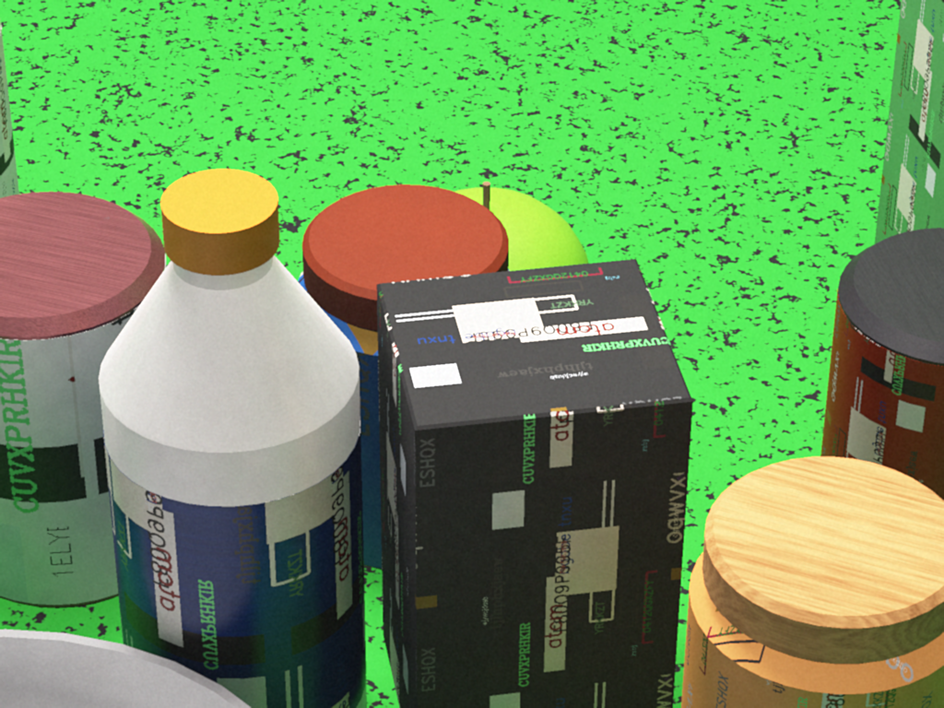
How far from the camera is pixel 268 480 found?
0.725 metres

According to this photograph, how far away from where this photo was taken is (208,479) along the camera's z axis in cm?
72.3

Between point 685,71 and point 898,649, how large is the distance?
51.1cm

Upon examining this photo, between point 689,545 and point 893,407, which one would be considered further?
point 689,545

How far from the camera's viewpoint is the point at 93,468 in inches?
32.42

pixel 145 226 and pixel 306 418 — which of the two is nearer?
pixel 306 418

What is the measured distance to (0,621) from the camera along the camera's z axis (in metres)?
0.852

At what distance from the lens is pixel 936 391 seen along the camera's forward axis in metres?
0.769

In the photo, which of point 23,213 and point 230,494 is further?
point 23,213

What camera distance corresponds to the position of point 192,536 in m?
0.735

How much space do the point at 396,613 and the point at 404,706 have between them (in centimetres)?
2.8

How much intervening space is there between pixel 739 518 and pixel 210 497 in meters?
0.146

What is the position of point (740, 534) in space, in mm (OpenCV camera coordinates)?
(64, 43, 660)

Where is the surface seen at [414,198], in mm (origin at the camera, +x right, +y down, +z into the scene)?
(-18, -47, 846)

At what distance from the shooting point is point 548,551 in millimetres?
749

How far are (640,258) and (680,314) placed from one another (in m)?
0.037

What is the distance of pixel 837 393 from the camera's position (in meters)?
0.798
